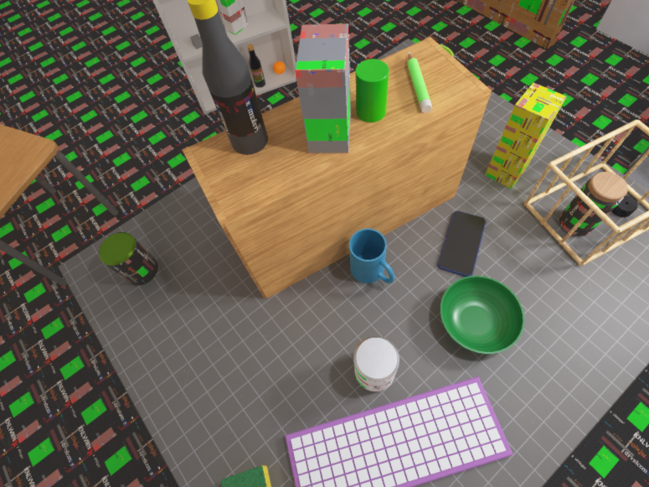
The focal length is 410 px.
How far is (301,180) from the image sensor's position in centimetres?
61.6

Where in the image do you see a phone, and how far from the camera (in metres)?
(461,244), 0.860 metres

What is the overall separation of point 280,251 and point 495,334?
432mm

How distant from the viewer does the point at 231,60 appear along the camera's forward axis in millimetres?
515

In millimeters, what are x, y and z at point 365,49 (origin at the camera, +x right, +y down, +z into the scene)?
(233, -1106, 2334)

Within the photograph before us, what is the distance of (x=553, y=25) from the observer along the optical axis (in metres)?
2.11

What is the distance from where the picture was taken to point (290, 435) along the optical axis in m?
0.71

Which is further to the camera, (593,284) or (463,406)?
(593,284)

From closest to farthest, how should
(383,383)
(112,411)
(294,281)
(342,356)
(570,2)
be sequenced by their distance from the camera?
(383,383), (342,356), (294,281), (112,411), (570,2)

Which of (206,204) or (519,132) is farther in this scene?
(206,204)

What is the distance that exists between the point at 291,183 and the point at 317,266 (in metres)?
0.28

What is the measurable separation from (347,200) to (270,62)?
6.111 ft

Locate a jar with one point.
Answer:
(601, 195)

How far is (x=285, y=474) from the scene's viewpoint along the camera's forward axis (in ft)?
2.27

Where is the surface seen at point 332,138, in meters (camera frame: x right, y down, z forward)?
(0.012, -0.155, 0.607)

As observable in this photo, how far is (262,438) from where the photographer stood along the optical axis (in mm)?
721

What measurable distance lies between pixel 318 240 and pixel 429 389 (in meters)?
0.34

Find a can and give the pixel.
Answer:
[376,363]

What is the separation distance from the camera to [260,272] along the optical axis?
746 millimetres

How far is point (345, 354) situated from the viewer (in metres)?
0.78

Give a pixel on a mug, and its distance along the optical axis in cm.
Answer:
[369,250], 85.6 cm
